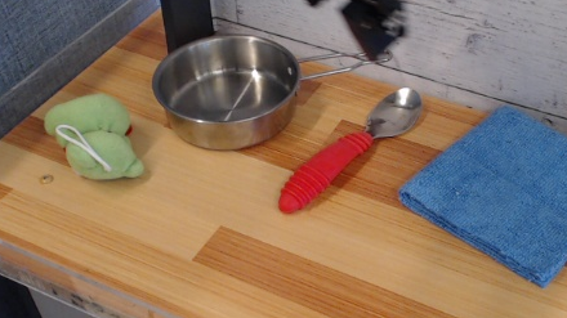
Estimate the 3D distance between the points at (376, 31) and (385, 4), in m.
0.04
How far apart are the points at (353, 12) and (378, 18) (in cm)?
1.2
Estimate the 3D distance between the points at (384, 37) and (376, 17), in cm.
3.9
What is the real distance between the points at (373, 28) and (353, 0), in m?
0.02
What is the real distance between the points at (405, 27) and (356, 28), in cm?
3.8
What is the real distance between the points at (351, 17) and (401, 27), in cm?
4.7
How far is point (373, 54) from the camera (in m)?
0.41
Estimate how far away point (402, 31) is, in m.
0.42
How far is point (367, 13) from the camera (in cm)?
37.5
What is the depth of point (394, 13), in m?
0.37
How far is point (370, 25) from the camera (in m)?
0.38
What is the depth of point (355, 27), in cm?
38.2
